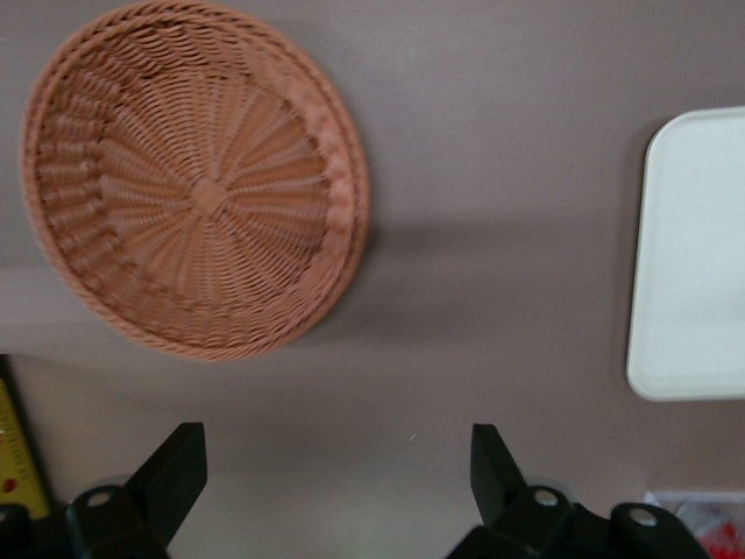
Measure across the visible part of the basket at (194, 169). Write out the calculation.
Actual size ≈ 28.9 cm
Edge pixels: (63, 46), (328, 311)
Size in the image = √((328 - 63)² + (311 - 46)²) = 375 px
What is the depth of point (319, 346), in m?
0.47
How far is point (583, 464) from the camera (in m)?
0.49
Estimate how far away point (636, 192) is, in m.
0.40
